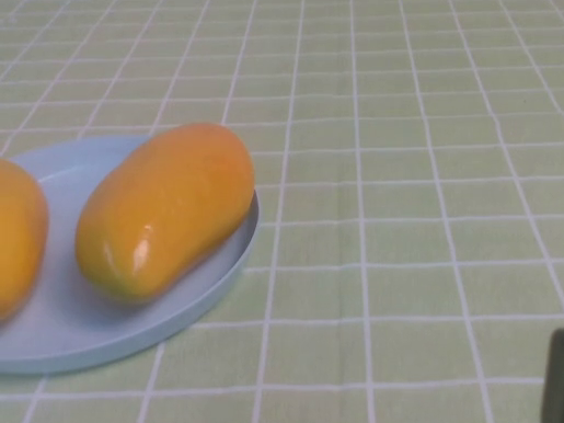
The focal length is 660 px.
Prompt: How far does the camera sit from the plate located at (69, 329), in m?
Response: Around 0.314 metres

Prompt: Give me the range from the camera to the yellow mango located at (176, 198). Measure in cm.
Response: Around 30.9 centimetres

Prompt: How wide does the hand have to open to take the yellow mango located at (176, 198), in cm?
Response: Around 6.4 centimetres

